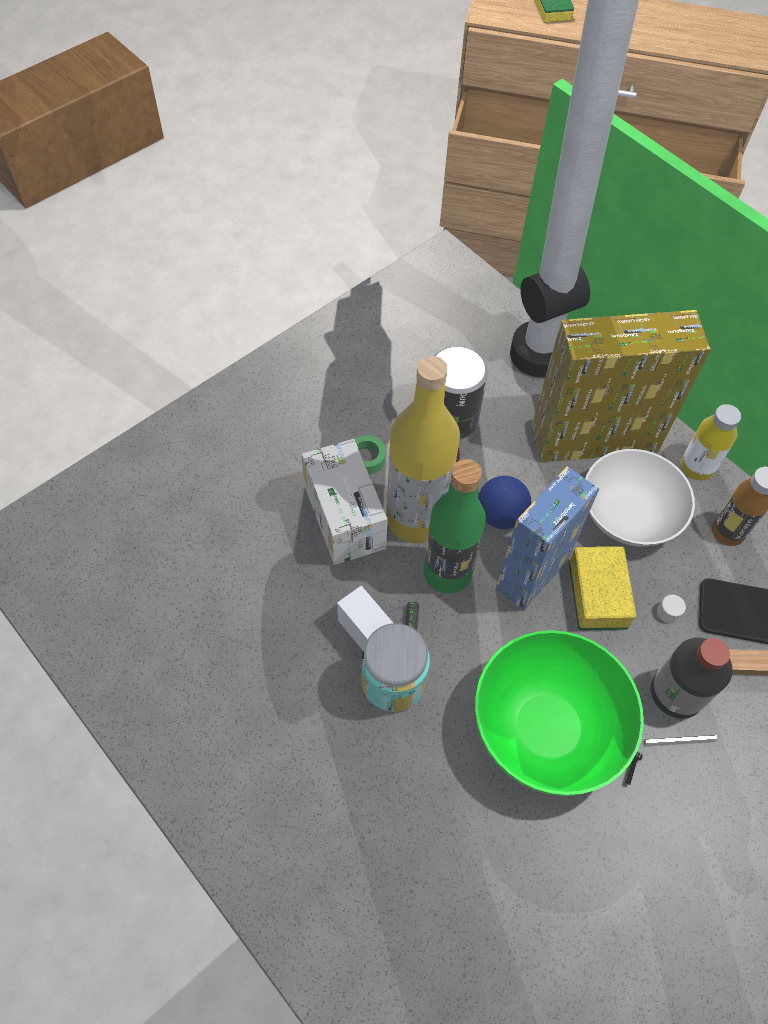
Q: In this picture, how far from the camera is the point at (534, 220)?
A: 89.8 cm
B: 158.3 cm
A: B
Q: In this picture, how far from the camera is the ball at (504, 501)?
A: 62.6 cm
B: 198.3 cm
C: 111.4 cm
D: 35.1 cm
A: C
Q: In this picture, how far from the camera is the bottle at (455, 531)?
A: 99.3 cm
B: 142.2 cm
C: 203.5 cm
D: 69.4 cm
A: A
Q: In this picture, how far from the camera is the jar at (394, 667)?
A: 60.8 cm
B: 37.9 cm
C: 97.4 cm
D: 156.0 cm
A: C
